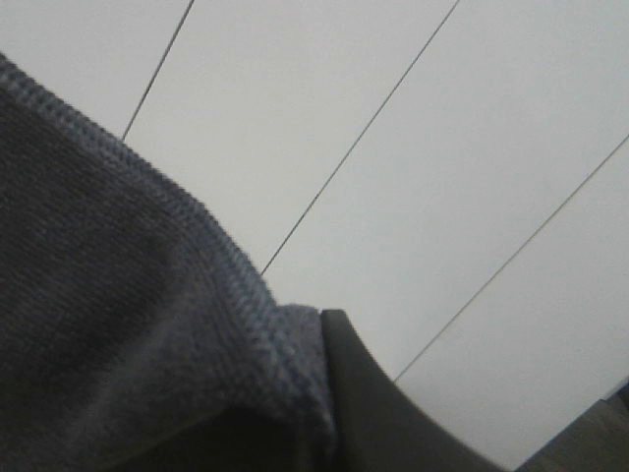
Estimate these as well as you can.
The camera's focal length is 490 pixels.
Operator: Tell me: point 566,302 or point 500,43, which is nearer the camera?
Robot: point 500,43
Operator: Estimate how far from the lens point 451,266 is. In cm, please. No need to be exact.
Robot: 86
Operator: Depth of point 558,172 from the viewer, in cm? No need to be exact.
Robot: 76
